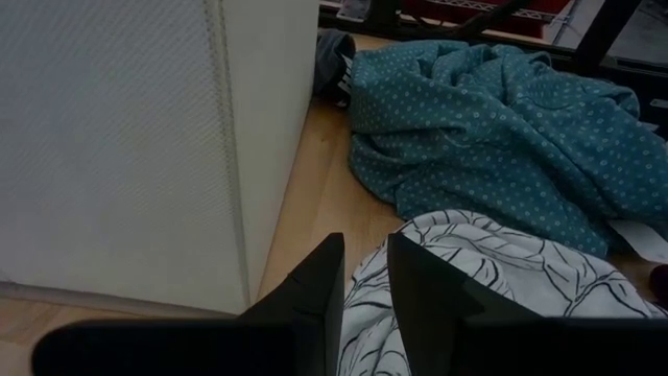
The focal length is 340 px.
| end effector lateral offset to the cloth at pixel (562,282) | right 12.4 centimetres |
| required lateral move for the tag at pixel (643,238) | right |
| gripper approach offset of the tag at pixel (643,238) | 13.3 centimetres |
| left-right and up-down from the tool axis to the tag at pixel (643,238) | right 22.4 centimetres and down 6.6 centimetres |
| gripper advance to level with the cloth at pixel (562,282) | 7.3 centimetres |
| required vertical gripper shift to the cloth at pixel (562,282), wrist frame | down 6.3 centimetres |
